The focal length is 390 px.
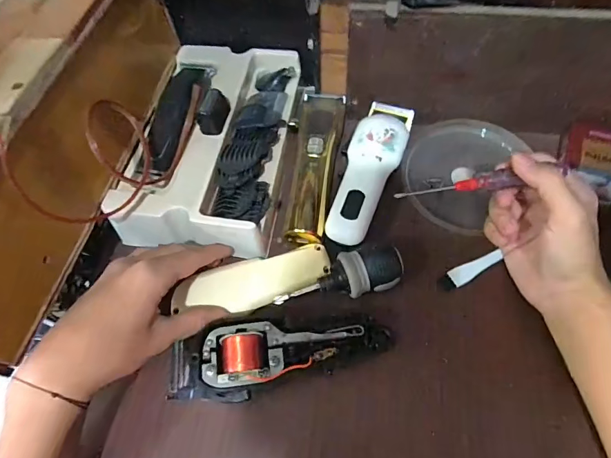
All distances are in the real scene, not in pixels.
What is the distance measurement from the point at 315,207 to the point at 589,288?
0.214 metres

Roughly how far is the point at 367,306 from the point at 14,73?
0.992ft

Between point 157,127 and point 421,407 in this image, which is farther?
point 157,127

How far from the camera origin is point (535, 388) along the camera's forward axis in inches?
11.63

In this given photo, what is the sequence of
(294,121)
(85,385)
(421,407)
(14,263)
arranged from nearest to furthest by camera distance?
(85,385)
(14,263)
(421,407)
(294,121)

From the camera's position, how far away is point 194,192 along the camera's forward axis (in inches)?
13.09

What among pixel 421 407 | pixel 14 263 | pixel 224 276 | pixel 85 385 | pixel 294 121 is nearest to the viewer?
pixel 85 385

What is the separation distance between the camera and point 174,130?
0.371 metres

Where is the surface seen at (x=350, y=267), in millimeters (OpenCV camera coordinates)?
(36, 31, 316)

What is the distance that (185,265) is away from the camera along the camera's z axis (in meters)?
0.289

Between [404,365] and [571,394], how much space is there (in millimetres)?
122

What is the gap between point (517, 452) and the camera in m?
0.280

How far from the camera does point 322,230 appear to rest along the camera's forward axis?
344 millimetres

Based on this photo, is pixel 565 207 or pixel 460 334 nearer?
pixel 565 207

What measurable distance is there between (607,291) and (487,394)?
11.2 centimetres

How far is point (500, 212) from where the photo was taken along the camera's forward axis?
30.5 centimetres

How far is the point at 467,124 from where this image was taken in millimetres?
409

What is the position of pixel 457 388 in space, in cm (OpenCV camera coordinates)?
(11.7, 12.3, 30.0)

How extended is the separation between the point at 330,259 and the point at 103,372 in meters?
0.188

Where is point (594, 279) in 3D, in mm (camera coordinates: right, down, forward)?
(200, 35, 270)

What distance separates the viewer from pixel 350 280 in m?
0.313

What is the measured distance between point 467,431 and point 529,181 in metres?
0.188

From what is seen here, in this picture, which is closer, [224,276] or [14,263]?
[14,263]
